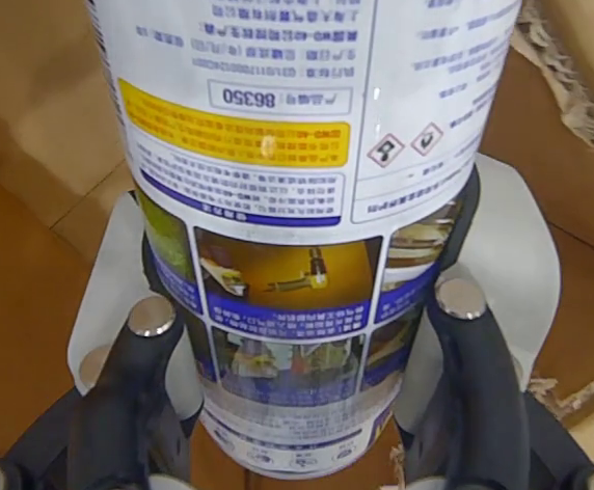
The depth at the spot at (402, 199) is 7.2 centimeters.
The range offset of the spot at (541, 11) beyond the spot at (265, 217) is 6.5 centimeters.
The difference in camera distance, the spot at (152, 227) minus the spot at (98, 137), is -20.3 centimeters.
